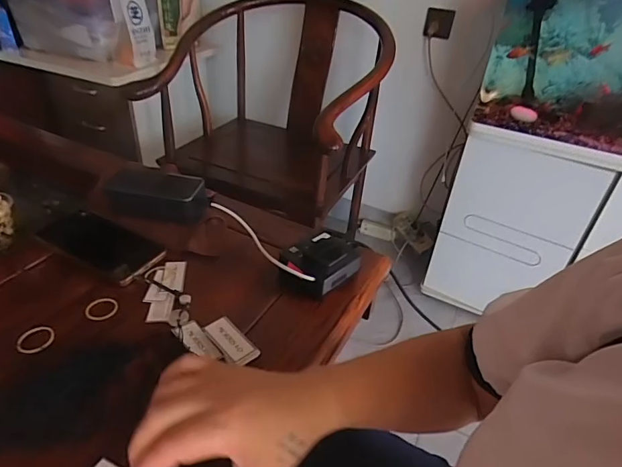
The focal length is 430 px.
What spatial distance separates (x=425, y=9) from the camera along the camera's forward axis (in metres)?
1.37

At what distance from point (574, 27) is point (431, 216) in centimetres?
75.0

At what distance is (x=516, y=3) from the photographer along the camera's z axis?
116.6 cm

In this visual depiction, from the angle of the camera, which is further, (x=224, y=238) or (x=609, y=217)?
(x=609, y=217)

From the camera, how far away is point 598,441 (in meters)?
0.20

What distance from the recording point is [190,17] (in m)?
1.75

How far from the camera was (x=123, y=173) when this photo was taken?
0.64 metres

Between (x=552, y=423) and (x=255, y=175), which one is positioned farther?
(x=255, y=175)

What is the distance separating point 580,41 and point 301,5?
0.90 meters

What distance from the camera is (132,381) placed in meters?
0.40

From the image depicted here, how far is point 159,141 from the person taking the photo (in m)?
1.38

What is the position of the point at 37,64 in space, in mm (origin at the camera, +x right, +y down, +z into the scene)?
(-998, -616, 1557)

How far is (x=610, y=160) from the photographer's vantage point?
1141mm

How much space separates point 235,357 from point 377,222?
1504 millimetres

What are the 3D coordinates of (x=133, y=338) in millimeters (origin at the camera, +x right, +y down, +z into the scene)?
(-185, 109, 443)

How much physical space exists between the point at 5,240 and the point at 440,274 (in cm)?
127.3

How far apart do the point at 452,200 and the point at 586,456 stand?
1.25 m

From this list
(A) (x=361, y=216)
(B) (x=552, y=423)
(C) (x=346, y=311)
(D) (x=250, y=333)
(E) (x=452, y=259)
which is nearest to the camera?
(B) (x=552, y=423)

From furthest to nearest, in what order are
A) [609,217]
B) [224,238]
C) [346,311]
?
[609,217]
[224,238]
[346,311]

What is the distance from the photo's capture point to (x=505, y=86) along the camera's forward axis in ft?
4.41

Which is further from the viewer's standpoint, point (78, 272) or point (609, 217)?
point (609, 217)

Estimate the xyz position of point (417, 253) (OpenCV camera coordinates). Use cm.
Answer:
(43.4, 8.0, 172.8)

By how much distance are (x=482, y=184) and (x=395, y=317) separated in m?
0.52
